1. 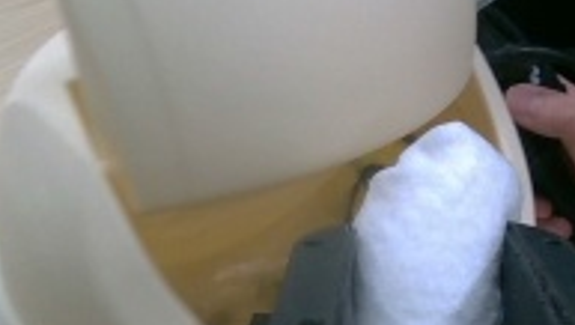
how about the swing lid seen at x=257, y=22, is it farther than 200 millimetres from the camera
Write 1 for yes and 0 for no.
0
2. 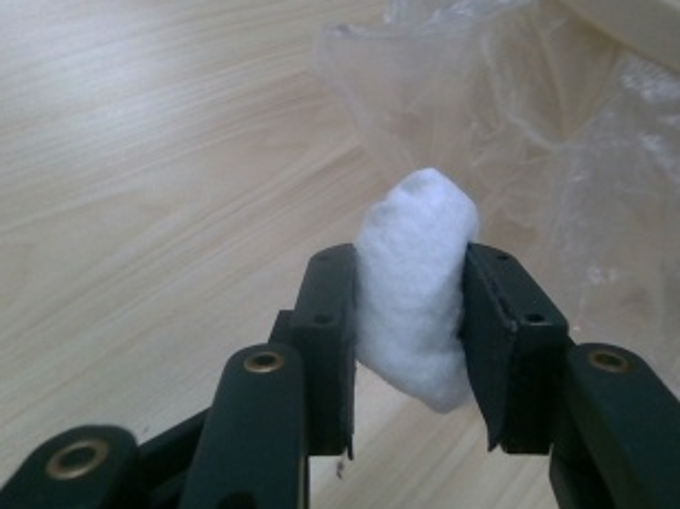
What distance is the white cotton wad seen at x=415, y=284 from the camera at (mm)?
99 millimetres.
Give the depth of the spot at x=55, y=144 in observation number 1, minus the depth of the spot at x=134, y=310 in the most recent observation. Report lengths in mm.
-51 millimetres.
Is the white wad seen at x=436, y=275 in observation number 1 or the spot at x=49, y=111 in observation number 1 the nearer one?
The white wad seen at x=436, y=275 in observation number 1.
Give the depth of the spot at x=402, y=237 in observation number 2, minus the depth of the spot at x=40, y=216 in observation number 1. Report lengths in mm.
-38 millimetres.
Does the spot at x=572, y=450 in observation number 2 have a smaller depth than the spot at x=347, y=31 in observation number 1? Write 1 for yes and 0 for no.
1
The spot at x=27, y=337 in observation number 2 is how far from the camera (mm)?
178 millimetres.
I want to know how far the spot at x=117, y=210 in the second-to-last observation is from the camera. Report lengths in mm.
133 millimetres.
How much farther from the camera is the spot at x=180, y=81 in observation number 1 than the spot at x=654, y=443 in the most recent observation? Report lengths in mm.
67 millimetres.
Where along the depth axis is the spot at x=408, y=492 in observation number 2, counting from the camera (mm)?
164 millimetres.
